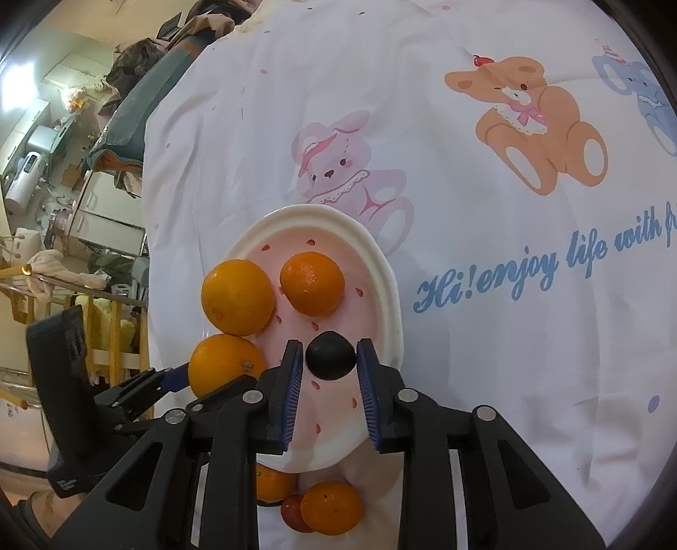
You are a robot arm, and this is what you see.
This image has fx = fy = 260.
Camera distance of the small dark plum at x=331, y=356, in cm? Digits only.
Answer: 11.8
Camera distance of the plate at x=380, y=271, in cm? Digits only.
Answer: 14.4
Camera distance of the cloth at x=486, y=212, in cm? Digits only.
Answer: 12.0
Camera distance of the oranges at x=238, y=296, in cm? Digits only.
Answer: 18.0
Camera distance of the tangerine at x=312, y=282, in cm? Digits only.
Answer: 15.7
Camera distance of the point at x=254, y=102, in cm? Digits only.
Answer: 25.1
